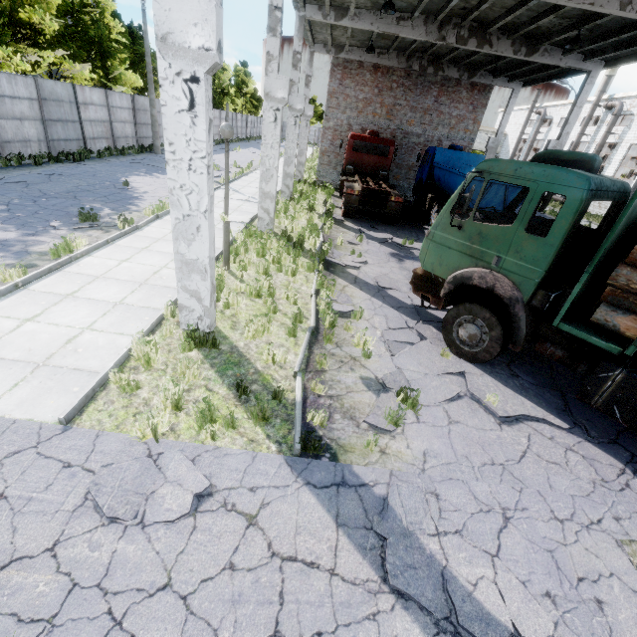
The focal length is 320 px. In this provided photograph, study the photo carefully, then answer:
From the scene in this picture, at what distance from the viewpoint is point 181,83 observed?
4.18 metres

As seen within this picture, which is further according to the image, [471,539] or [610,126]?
[610,126]

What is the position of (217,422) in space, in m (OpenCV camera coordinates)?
(-1.41, 1.45, 4.43)

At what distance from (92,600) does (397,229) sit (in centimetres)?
1581

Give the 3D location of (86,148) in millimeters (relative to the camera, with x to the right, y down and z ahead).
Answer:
(-14594, -10656, 20000)

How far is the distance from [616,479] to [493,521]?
2.42 meters

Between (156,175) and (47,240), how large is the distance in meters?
11.4

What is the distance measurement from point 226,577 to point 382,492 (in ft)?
6.31

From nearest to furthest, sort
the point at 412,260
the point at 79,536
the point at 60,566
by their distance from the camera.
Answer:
the point at 60,566 < the point at 79,536 < the point at 412,260

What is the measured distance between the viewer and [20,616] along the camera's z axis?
256 centimetres

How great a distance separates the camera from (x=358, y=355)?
6262mm

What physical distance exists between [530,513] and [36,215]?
14.3 m

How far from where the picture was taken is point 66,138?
18.5m

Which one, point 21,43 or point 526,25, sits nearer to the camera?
point 526,25

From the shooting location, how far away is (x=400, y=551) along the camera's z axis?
3.32m

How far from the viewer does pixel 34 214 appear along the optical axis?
10148mm

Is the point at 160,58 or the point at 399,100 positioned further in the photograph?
the point at 399,100

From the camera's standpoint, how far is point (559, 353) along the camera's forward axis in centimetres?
555

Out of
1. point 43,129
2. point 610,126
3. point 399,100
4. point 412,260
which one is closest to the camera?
point 412,260

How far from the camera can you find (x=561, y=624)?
10.00ft

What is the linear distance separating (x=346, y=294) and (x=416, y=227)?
10.3 metres

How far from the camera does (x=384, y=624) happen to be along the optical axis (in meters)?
2.85

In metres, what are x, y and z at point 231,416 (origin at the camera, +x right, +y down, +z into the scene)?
(-1.16, 1.31, 4.25)
